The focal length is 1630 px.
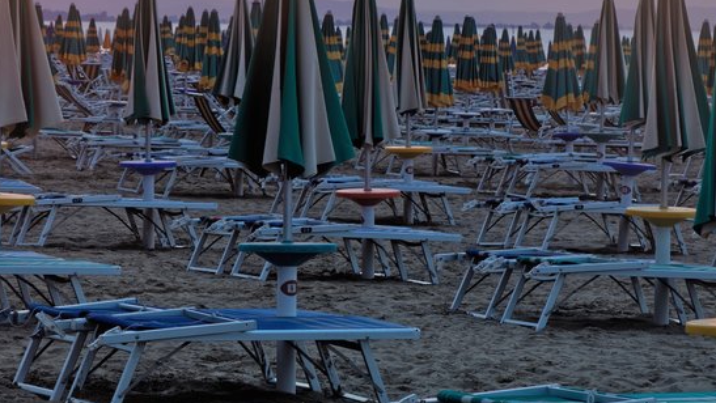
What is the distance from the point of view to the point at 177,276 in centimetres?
1335

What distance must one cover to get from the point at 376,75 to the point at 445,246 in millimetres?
3297

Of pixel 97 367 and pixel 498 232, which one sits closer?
pixel 97 367

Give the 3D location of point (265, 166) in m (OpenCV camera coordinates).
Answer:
(-0.53, -0.20, 9.30)

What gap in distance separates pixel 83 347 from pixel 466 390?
2040mm

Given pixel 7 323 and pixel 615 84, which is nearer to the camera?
pixel 7 323

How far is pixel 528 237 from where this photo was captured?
55.7 ft

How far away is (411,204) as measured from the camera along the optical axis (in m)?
17.9

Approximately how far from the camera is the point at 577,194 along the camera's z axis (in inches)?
862

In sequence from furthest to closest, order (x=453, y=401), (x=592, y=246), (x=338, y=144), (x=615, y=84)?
(x=615, y=84) > (x=592, y=246) > (x=338, y=144) > (x=453, y=401)

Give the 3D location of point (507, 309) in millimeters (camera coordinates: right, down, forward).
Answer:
(1038, 751, 11376)

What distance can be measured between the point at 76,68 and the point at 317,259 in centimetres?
2845

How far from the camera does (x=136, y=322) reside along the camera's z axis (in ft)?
27.0

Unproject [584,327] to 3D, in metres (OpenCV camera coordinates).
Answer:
(1.56, 0.87, 11.29)

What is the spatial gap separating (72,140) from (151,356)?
57.1ft

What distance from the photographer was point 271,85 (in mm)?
9248

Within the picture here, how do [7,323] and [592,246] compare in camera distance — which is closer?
[7,323]

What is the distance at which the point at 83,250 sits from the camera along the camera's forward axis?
14964 millimetres

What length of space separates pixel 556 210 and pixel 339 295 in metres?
2.79

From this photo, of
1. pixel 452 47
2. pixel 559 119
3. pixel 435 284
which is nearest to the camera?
pixel 435 284

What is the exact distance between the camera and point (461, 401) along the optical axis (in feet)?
21.2

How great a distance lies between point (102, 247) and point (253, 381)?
6.51m

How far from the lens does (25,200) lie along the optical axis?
34.6 ft
